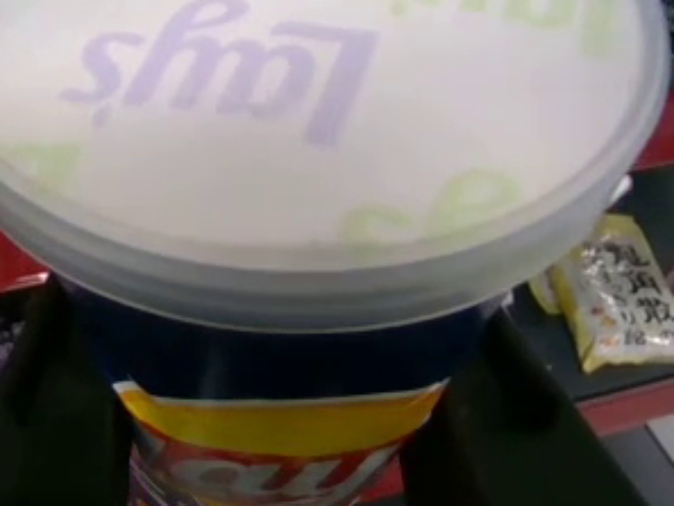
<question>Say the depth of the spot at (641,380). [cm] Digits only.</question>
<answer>82.3</answer>
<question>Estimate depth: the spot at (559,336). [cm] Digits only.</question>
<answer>83.9</answer>
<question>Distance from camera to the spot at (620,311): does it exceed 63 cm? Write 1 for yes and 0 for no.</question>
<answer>1</answer>
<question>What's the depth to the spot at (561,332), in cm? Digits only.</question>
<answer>84.4</answer>
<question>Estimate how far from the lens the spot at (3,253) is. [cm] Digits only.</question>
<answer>30.7</answer>
